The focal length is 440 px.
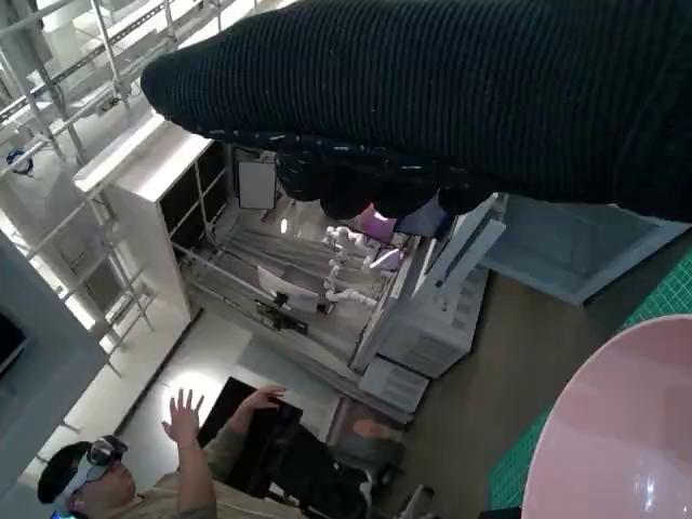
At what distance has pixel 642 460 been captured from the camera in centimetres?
29.7

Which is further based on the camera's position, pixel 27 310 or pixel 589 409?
pixel 27 310

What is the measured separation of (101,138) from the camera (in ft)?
8.88

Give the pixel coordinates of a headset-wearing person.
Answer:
(131, 488)

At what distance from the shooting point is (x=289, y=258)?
465.3 centimetres

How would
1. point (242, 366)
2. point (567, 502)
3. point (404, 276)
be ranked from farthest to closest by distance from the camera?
point (242, 366) → point (404, 276) → point (567, 502)

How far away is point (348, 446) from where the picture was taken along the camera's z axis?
12.404 feet

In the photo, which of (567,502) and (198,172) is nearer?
(567,502)

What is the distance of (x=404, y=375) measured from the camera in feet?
12.46

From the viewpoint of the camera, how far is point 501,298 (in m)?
3.04

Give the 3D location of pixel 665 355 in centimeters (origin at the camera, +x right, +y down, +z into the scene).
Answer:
(19.5, 5.9, 26.4)

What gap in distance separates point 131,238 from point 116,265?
247 millimetres

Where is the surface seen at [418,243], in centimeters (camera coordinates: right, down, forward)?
(54.9, -10.4, 322.0)

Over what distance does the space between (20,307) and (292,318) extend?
80.08 inches

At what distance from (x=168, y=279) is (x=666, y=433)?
393.4 cm

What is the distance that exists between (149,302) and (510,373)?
3389 mm

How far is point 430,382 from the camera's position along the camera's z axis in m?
3.80

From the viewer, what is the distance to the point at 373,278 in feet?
14.14
